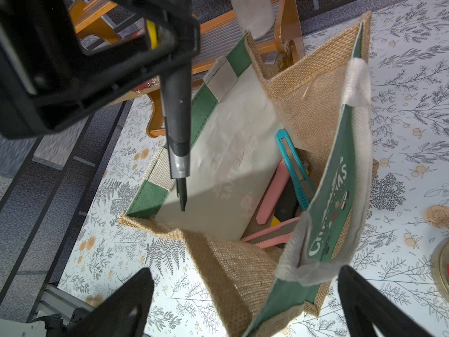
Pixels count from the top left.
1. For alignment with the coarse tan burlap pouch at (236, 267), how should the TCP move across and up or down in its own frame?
0.007 meters left, then 0.053 meters down
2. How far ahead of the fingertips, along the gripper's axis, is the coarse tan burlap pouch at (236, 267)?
0.047 meters
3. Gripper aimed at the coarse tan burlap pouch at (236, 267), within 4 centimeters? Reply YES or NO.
NO
